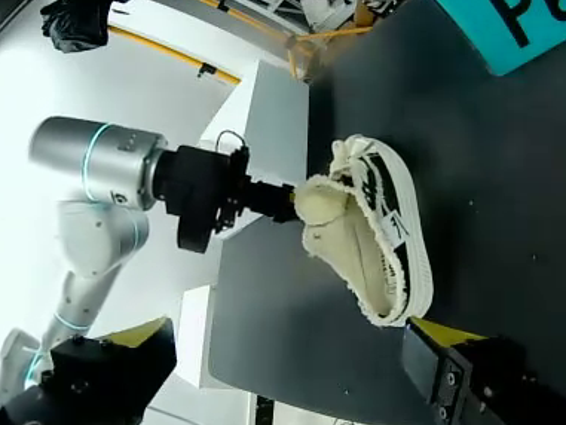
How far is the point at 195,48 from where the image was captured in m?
2.098

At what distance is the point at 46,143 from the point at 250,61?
2.214 metres

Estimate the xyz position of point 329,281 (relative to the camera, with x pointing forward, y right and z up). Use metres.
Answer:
(0.451, 0.067, -0.102)

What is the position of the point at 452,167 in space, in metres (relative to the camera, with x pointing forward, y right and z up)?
(0.322, 0.195, 0.053)

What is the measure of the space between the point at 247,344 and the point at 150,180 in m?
0.414

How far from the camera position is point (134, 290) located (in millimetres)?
1481

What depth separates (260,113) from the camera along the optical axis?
583 millimetres

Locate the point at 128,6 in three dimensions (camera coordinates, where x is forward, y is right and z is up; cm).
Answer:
(170.9, -113.3, 149.2)

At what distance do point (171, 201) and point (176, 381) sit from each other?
1486 mm

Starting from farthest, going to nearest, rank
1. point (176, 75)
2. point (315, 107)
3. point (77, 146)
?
point (176, 75) → point (315, 107) → point (77, 146)

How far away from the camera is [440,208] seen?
323 mm

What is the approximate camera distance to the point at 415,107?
39.8cm

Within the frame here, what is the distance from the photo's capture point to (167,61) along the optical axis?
1.928m

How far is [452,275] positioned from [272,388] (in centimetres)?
36.7

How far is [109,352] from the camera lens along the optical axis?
0.068 meters

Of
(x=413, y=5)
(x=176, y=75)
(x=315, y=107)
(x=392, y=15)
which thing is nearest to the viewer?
(x=413, y=5)

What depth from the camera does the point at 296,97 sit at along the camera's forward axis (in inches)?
26.24

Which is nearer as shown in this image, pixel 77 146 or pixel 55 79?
pixel 77 146

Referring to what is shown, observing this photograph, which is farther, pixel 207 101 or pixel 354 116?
pixel 207 101

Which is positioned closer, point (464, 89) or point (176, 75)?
point (464, 89)

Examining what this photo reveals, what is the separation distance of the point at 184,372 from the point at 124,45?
2.090m

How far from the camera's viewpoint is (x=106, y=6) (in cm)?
110.0

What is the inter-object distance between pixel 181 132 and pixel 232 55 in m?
0.809
